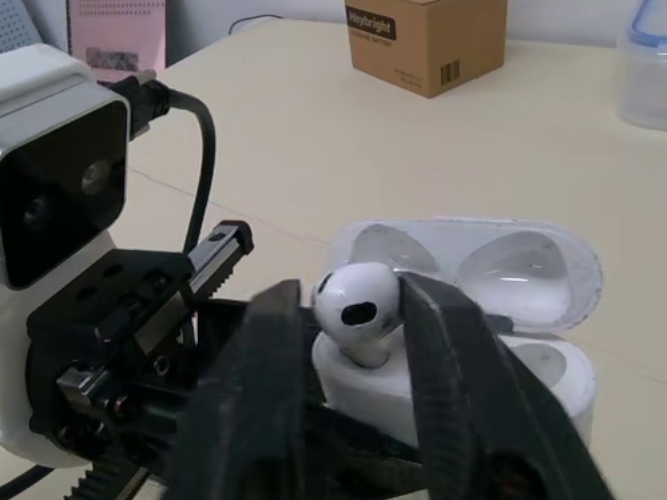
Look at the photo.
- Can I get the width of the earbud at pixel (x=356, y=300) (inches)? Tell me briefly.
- roughly 0.6 inches
